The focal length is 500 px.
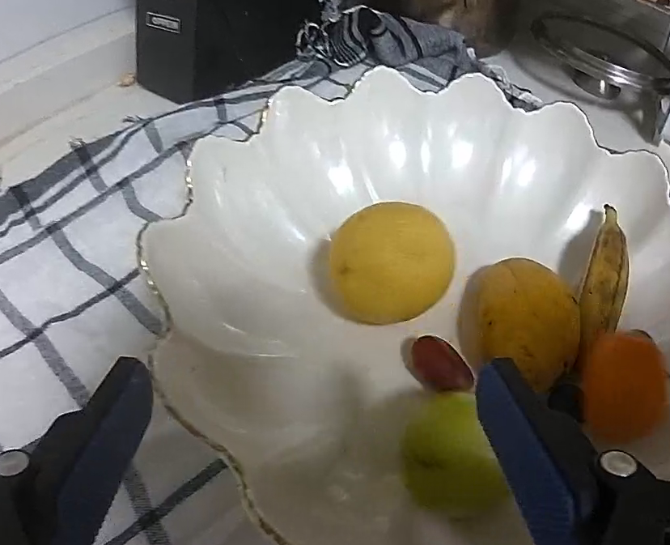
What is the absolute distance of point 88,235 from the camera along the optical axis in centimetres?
27.6

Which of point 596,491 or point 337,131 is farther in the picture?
point 337,131

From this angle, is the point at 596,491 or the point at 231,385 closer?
the point at 596,491

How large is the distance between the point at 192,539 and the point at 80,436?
12.9 centimetres

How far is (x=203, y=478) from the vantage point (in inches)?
7.67

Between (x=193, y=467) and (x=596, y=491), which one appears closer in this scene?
(x=596, y=491)

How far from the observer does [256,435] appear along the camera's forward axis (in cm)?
17.4

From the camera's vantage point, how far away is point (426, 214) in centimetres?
22.5

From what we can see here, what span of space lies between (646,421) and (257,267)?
0.192m

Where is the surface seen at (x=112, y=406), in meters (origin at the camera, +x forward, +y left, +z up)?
(0.086, 0.042, -0.026)

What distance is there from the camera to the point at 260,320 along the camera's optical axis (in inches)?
9.02

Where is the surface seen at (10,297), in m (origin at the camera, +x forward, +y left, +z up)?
(0.243, 0.186, -0.018)

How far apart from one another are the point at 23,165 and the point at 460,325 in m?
0.327

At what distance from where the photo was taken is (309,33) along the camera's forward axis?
41.9 centimetres

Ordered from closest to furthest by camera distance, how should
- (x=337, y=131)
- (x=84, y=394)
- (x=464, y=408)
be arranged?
1. (x=464, y=408)
2. (x=84, y=394)
3. (x=337, y=131)

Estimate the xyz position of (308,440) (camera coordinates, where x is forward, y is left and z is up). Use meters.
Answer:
(0.195, 0.010, -0.069)

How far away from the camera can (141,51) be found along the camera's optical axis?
0.372 meters

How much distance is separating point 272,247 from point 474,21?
0.333 meters

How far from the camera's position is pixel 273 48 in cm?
39.7

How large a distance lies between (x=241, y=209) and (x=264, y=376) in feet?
0.277

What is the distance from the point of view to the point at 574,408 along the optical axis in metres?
0.183

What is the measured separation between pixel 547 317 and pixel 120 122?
339 mm

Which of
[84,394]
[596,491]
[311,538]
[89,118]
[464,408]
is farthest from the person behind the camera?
[89,118]
